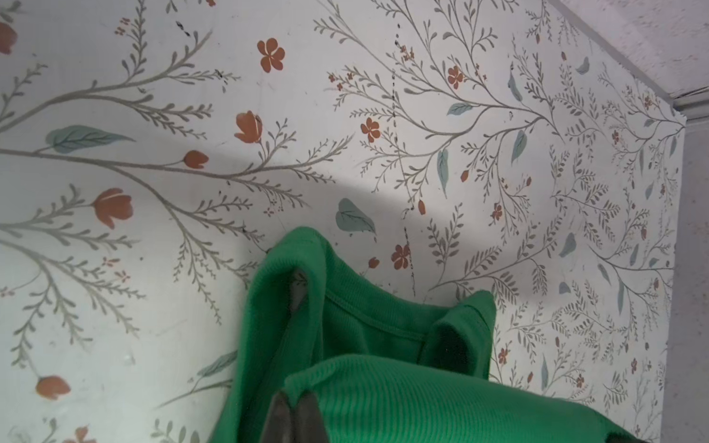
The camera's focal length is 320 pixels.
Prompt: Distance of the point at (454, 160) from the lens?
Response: The depth is 0.246 meters.

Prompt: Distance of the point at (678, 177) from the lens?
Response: The depth is 0.471 meters.

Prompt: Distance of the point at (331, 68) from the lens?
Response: The depth is 0.188 meters.

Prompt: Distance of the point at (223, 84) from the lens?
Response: The depth is 0.152 meters.

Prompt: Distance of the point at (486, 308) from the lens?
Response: The depth is 0.237 meters.

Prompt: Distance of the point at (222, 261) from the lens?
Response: The depth is 0.151 meters.

